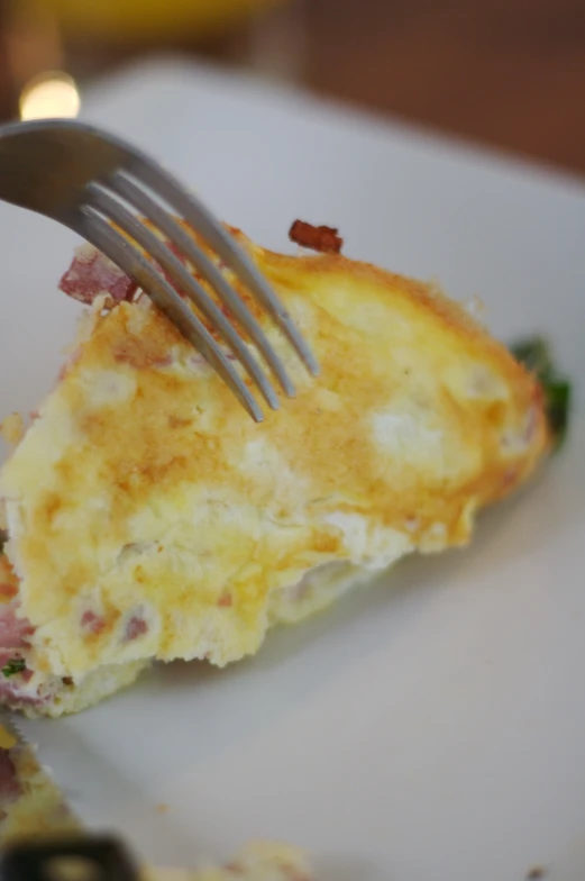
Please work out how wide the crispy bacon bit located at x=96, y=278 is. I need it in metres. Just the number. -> 0.009
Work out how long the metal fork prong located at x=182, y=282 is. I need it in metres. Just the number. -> 0.048
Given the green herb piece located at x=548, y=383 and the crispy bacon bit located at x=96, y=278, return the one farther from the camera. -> green herb piece
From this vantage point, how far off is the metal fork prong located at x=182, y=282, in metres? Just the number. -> 0.249
